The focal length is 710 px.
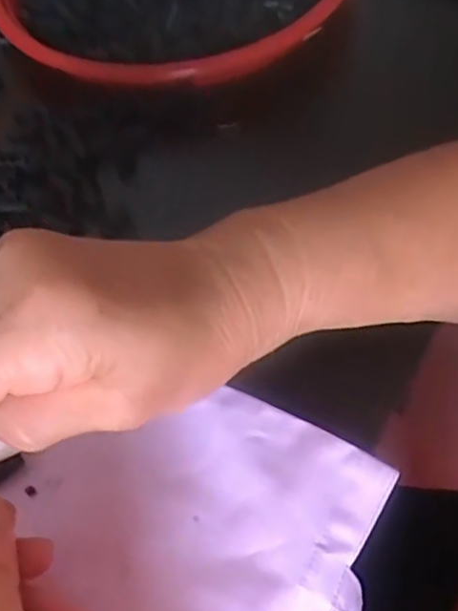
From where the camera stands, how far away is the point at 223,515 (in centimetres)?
28.7

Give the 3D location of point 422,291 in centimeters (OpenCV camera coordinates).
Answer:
(7.8, -0.5, 28.4)

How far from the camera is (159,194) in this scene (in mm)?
410

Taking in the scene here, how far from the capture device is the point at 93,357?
199mm

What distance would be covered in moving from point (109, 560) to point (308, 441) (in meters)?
0.095

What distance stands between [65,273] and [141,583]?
0.142m

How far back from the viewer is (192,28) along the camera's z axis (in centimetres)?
43.5

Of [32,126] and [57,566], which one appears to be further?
[32,126]

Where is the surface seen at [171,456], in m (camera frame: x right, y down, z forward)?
(-0.025, 0.066, 0.303)

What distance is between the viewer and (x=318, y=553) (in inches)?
10.79

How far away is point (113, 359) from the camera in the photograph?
0.202 m

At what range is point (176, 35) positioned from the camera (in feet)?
1.416

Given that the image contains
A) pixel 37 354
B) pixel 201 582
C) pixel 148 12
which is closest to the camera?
pixel 37 354

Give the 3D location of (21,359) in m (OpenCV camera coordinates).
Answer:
(-0.058, 0.015, 0.197)

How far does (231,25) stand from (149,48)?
53 mm

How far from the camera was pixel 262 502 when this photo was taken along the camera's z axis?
0.936 feet

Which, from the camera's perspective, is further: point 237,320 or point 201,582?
point 201,582

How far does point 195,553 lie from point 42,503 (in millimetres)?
69

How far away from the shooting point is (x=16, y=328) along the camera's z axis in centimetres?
19.4

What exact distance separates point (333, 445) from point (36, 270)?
15.3cm

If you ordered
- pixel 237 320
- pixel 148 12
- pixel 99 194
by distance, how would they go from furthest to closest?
pixel 148 12 > pixel 99 194 > pixel 237 320

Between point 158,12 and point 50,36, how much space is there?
7.4 cm

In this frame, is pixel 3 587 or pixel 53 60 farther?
pixel 53 60
